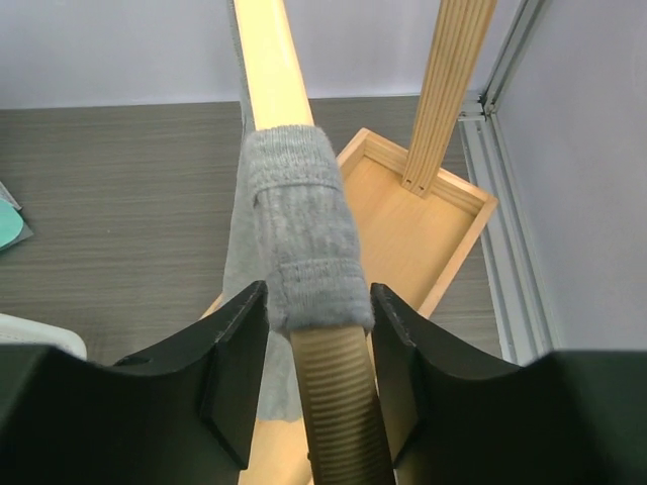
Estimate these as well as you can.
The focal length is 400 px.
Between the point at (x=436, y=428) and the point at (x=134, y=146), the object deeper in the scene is the point at (x=134, y=146).
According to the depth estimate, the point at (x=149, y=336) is 0.55 metres from the camera.
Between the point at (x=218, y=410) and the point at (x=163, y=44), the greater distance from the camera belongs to the point at (x=163, y=44).
